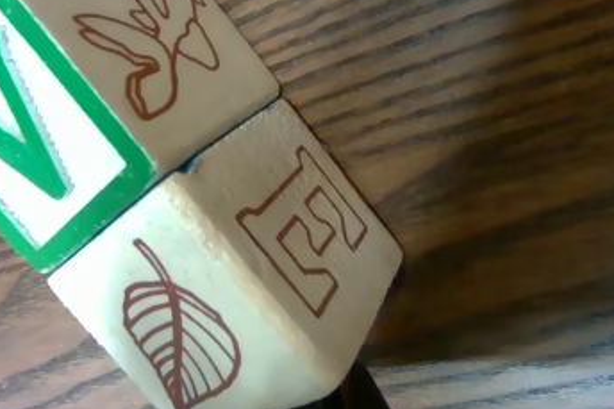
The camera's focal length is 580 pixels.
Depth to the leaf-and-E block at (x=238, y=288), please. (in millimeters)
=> Maybe 64 millimeters.
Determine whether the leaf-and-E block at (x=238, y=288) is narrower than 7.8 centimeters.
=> yes
